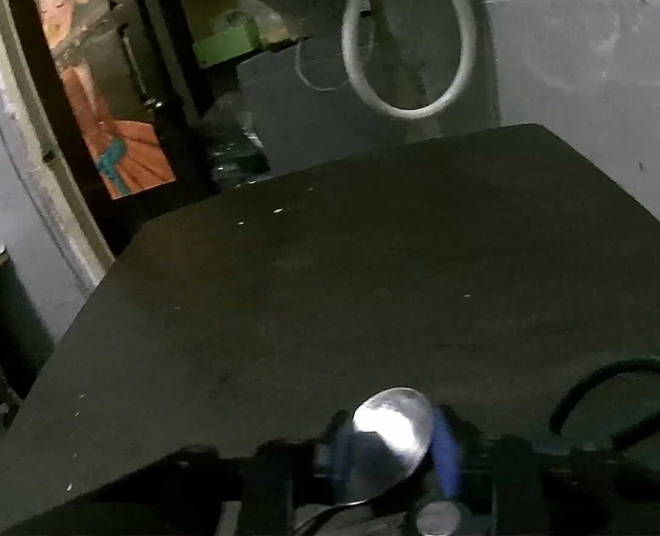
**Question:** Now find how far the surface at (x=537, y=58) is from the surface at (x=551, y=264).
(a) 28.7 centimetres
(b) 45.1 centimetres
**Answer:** (a) 28.7 centimetres

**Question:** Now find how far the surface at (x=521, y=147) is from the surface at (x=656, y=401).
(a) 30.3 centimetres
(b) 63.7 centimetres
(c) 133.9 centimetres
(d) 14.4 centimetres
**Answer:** (a) 30.3 centimetres

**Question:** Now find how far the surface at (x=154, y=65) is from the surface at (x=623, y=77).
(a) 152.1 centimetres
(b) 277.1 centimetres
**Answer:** (a) 152.1 centimetres

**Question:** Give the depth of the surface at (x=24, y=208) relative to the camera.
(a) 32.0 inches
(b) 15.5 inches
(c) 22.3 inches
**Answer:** (a) 32.0 inches

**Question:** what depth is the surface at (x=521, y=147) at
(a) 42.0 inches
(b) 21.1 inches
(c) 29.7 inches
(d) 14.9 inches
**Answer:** (d) 14.9 inches

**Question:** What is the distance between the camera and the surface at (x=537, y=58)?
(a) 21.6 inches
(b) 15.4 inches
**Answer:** (b) 15.4 inches

